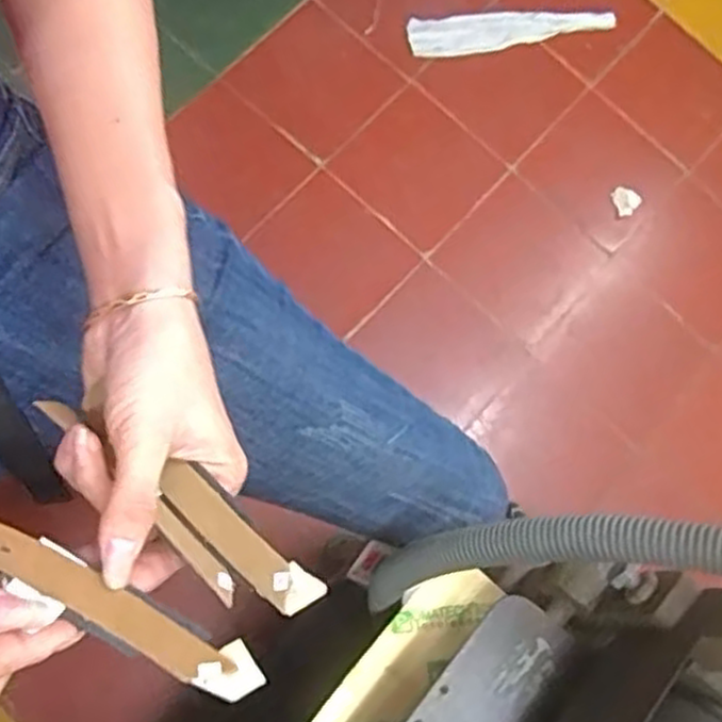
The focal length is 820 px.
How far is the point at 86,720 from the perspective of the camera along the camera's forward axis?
937 millimetres

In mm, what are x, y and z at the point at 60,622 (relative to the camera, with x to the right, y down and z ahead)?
(-114, 99, 299)

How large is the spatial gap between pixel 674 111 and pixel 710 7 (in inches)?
6.87

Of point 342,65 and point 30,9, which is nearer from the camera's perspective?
point 30,9

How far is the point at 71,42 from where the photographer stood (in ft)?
1.23

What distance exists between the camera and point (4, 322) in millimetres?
426

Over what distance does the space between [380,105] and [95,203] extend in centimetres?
92.4

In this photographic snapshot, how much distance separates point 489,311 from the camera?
1160 millimetres

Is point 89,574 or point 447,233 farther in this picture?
point 447,233

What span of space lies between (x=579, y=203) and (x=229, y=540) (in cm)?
101.4

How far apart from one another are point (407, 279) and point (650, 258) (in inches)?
14.25

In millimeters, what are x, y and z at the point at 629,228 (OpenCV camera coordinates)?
(388, -188, 1219)

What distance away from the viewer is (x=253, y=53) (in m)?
1.20

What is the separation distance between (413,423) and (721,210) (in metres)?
0.88

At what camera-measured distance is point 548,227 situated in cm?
120.6

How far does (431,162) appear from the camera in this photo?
3.958ft

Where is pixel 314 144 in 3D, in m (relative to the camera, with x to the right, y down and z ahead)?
(-0.067, -0.305, 1.193)

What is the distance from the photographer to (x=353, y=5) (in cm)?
124.8

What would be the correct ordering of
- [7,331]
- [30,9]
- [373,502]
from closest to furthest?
[30,9] → [7,331] → [373,502]

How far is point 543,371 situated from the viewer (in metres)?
1.14

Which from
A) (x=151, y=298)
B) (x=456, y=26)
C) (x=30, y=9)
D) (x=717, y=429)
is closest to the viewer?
(x=151, y=298)

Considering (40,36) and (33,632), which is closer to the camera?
(33,632)
